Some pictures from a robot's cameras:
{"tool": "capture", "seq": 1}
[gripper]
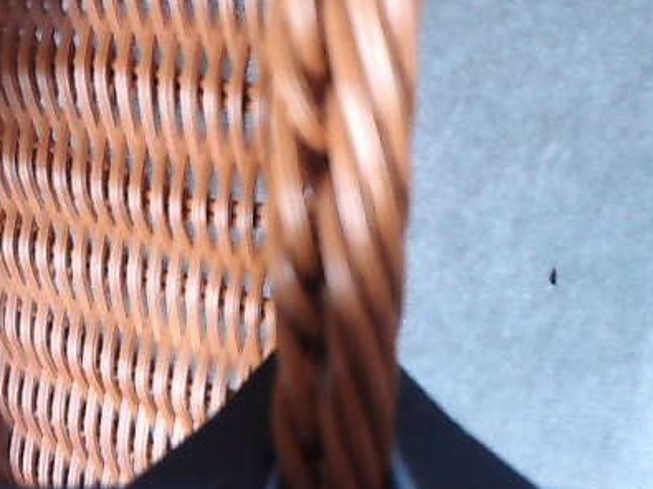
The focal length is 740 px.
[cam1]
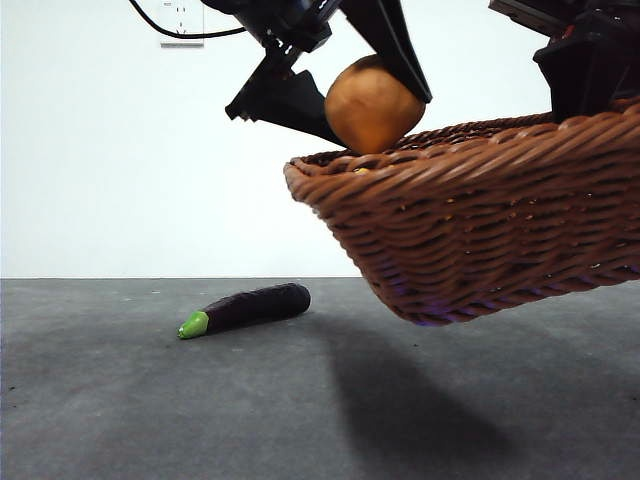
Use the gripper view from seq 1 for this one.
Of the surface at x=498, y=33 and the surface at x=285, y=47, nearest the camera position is the surface at x=285, y=47.
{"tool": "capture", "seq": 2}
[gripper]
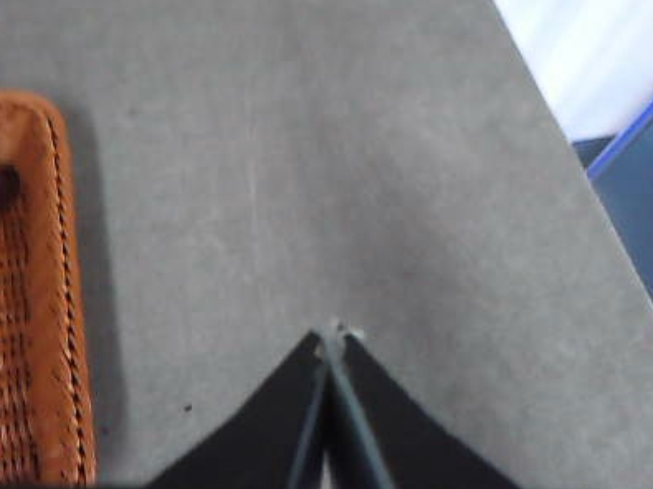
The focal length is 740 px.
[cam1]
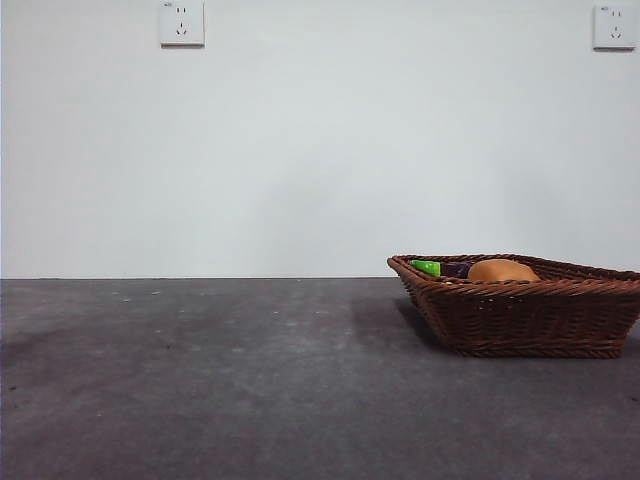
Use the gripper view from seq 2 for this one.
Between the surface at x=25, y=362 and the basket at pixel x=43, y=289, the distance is 5 centimeters.
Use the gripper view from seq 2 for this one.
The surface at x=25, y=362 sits 48 centimeters from the camera.
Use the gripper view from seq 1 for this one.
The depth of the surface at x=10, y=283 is 19 centimeters.
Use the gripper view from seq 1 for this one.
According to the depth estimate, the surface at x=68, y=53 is 17 centimeters from the camera.
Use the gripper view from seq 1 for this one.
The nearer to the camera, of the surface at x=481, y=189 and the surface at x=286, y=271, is the surface at x=286, y=271.
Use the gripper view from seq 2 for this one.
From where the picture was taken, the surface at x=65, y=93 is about 59 centimeters away.
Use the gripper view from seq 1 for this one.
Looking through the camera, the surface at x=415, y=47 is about 7 centimeters away.
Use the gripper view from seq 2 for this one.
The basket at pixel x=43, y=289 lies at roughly 48 centimeters from the camera.
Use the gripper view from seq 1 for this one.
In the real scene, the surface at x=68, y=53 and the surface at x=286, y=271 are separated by 11 centimeters, point to point.
